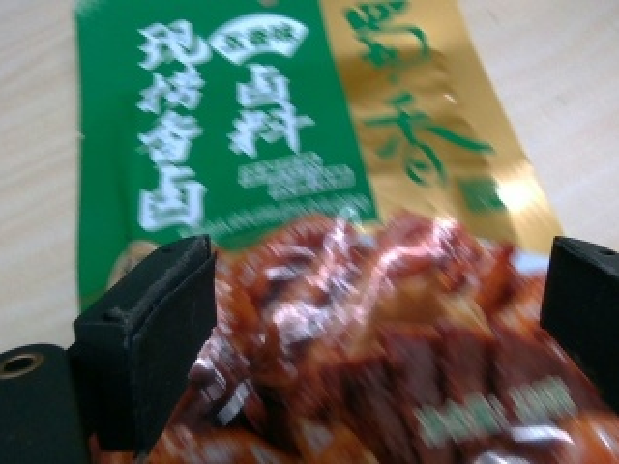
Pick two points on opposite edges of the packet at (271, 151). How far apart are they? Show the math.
Physical size ≈ 16.8 cm
Opposite edges: (81, 153), (520, 150)
Size in the image = √((520 − 81)² + (153 − 150)²) = 439 px
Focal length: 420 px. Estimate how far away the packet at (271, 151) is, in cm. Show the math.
Distance from the camera = focal length × physical size / size in the image = 420 × 16.8 / 439 = 16.1 cm
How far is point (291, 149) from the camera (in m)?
0.15
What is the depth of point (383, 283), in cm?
12.6
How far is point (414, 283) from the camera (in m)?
0.12
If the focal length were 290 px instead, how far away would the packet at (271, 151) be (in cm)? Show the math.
Distance from the camera = focal length × physical size / size in the image = 290 × 16.8 / 439 = 11.1 cm
